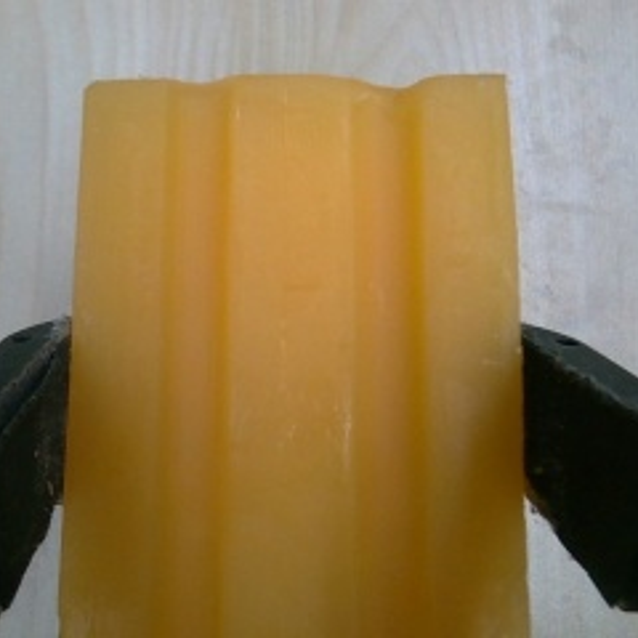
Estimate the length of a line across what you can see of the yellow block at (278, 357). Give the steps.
True size ~ 6.3 cm
Edges: (73, 357), (519, 357)
Apparent size = 519 - 73 = 446 px
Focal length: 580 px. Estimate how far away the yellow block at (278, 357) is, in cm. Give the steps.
Depth = focal length * true size / apparent size = 580 * 6.3 / 446 = 8.2 cm
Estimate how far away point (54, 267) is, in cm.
18.5
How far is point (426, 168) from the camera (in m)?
0.083
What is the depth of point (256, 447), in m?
0.077
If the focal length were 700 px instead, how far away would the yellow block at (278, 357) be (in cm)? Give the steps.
Depth = focal length * true size / apparent size = 700 * 6.3 / 446 = 9.9 cm
